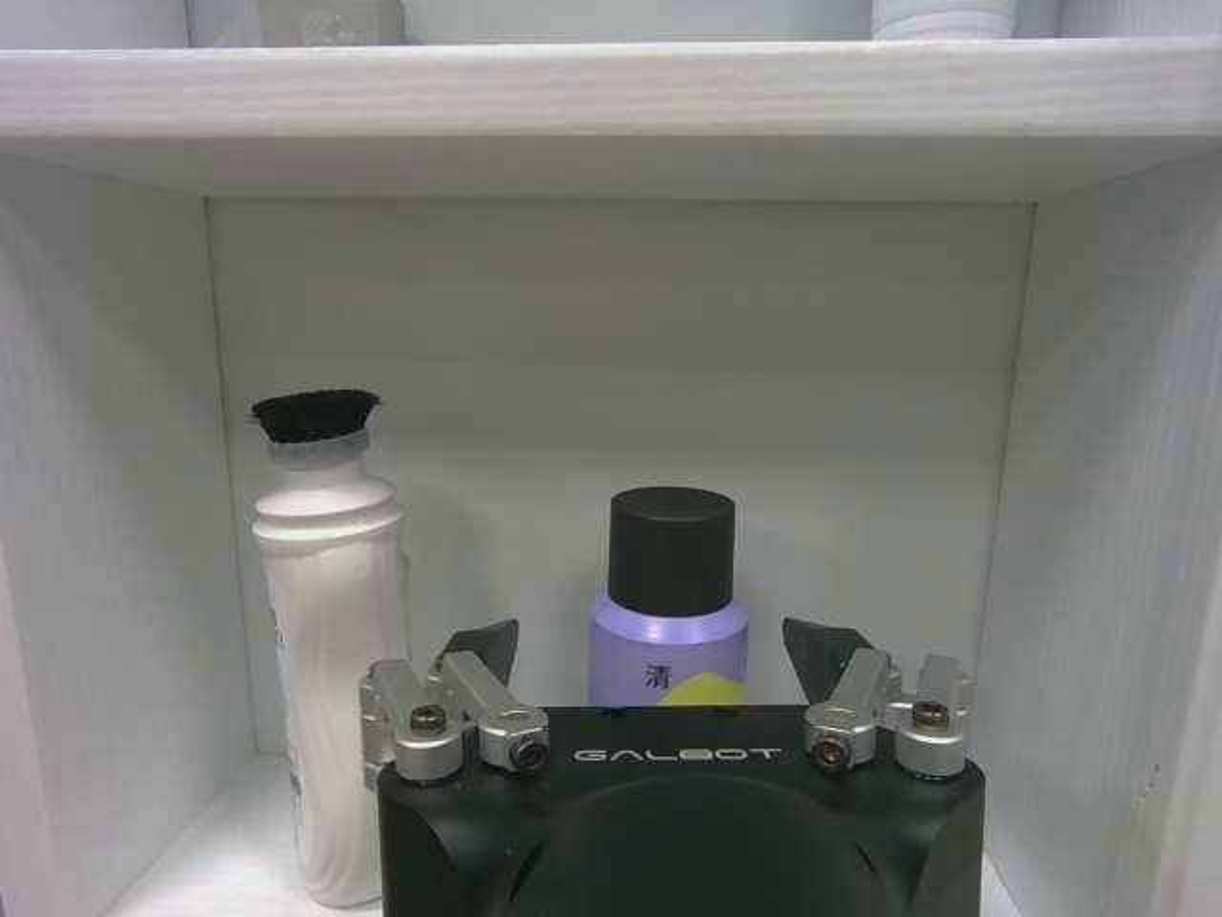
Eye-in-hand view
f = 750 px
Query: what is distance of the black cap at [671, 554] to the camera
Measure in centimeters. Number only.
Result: 18.9
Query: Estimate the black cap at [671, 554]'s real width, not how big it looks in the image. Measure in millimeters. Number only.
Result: 32
